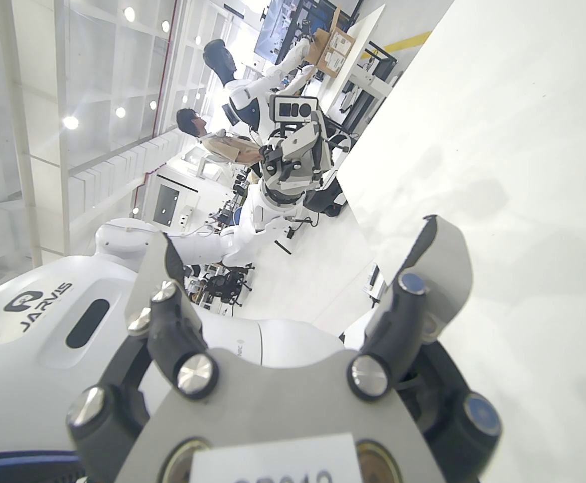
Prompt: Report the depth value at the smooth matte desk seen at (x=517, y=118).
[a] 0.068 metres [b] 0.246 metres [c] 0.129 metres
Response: [b]

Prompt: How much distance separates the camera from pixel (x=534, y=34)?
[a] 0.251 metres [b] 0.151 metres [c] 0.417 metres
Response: [a]

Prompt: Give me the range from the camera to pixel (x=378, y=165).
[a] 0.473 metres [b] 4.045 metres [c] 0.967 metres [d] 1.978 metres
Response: [a]

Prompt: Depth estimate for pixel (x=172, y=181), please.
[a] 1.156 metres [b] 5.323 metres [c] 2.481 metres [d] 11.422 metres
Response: [b]

